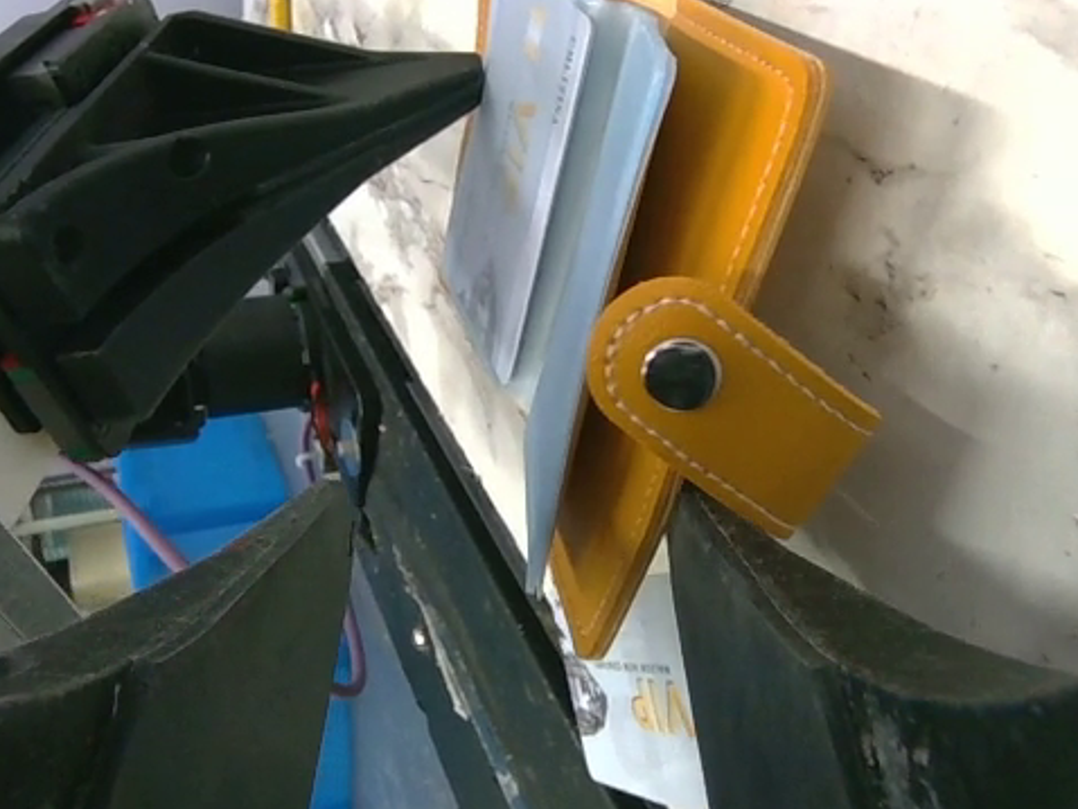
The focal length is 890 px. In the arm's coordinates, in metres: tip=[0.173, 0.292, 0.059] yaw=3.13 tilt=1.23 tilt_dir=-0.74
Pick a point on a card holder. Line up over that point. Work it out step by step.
Card holder: at (704, 397)
Spot straight below the gripper: (603, 482)
Gap right in the image ≈ 0.040 m
Gap up in the image ≈ 0.024 m
Image right, in the arm's axes = (cos(yaw), sin(yaw)) = (cos(3.13), sin(3.13)) = (-1.000, 0.012)
Image up, in the arm's axes = (-sin(yaw), cos(yaw)) = (-0.012, -1.000)
Move = gap right × image right + gap up × image up = 0.040 × (-1.000, 0.012) + 0.024 × (-0.012, -1.000) = (-0.040, -0.024) m
Target = tip + move = (0.173, 0.292) + (-0.040, -0.024) = (0.133, 0.268) m
Distance to move = √((-0.040)² + (-0.024)²) = 0.047 m
Already lined up (within 0.02 m)? 0.047 ≥ 0.02, so no
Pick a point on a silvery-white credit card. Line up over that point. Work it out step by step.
Silvery-white credit card: at (540, 28)
Spot straight below the gripper: (603, 482)
Gap right in the image ≈ -0.044 m
Gap up in the image ≈ 0.084 m
Image right, in the arm's axes = (cos(yaw), sin(yaw)) = (cos(3.13), sin(3.13)) = (-1.000, 0.012)
Image up, in the arm's axes = (-sin(yaw), cos(yaw)) = (-0.012, -1.000)
Move = gap right × image right + gap up × image up = -0.044 × (-1.000, 0.012) + 0.084 × (-0.012, -1.000) = (0.043, -0.085) m
Target = tip + move = (0.173, 0.292) + (0.043, -0.085) = (0.216, 0.207) m
Distance to move = √(0.043² + (-0.085)²) = 0.095 m
Already lined up (within 0.02 m)? 0.095 ≥ 0.02, so no
